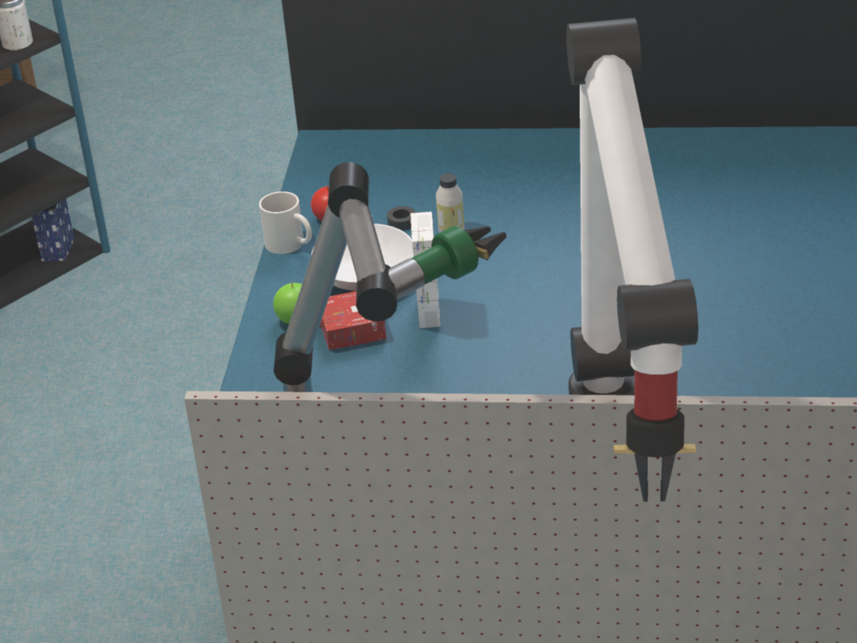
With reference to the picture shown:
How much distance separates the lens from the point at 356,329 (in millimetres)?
3269

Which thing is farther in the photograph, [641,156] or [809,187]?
[809,187]

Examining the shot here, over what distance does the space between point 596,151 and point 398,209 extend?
0.88m

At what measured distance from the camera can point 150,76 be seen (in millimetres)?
5910

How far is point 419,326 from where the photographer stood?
331.2 centimetres

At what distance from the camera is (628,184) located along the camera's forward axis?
8.396 feet

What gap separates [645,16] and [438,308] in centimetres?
79.9

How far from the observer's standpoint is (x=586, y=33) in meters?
2.65

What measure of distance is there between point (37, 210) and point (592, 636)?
7.397 feet

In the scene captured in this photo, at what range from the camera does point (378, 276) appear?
9.147 feet

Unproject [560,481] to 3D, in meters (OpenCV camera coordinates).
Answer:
(0.206, 0.251, 3.041)

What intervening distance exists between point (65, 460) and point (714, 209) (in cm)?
170.3

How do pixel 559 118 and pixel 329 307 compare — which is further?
pixel 559 118

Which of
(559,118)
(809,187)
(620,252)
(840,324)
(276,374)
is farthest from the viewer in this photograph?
(559,118)

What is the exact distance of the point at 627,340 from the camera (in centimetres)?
248.1

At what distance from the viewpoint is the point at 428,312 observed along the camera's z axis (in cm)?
329.6

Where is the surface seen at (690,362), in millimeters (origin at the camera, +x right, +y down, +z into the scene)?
(430, 67, 3187)

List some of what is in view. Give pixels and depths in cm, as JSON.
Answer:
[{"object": "mug", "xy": [283, 223], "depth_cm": 349.2}]
